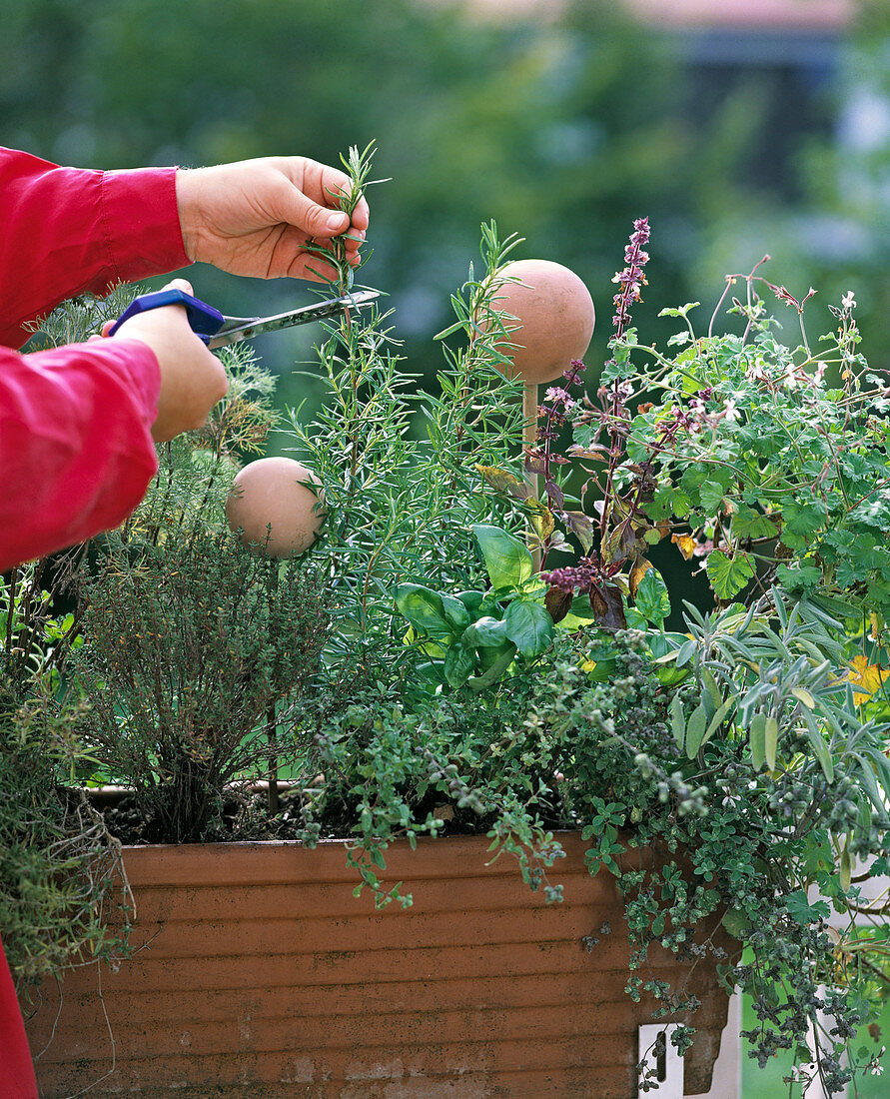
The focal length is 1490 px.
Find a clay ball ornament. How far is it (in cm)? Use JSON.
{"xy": [542, 318], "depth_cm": 119.0}
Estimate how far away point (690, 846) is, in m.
1.086
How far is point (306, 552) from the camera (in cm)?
117.4
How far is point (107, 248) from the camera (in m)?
1.168
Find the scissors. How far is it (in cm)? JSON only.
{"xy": [238, 325], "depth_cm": 109.2}
